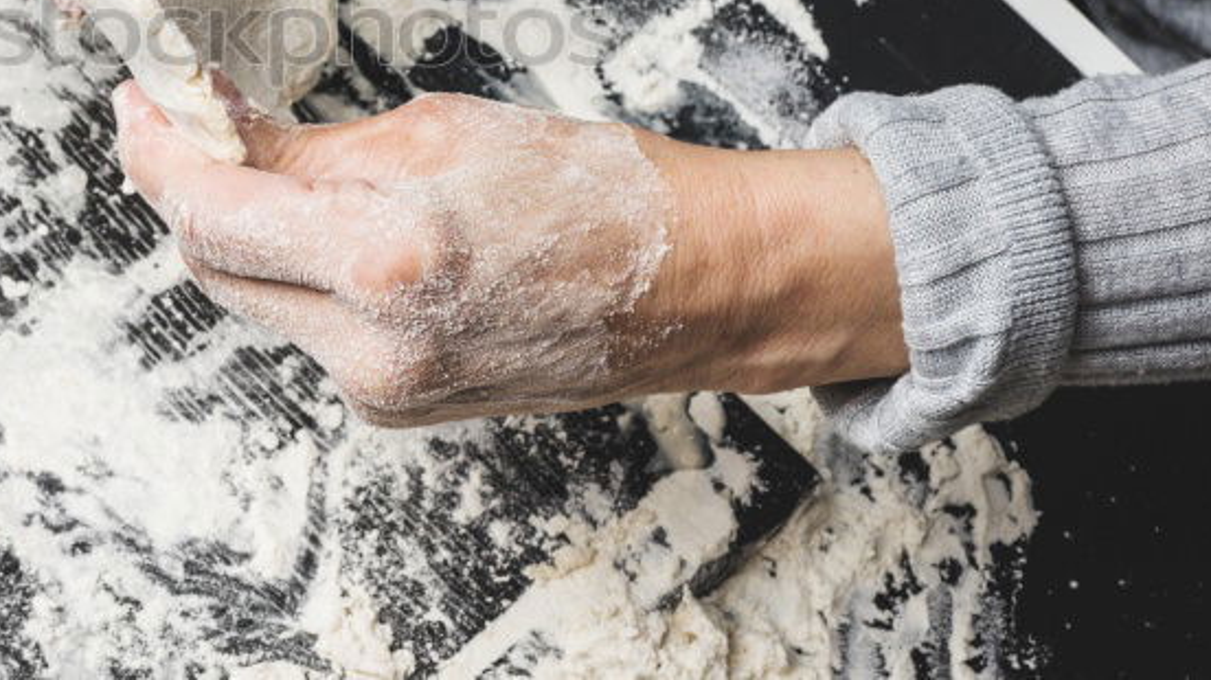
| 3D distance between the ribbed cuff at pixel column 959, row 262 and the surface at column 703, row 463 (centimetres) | 11.5 |
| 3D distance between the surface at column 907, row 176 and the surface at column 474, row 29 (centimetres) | 16.7 |
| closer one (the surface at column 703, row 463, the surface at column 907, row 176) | surface at column 907, row 176 |
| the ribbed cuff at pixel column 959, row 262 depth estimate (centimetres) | 53.6 |
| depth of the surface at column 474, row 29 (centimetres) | 68.7 |
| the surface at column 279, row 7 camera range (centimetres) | 65.0 |
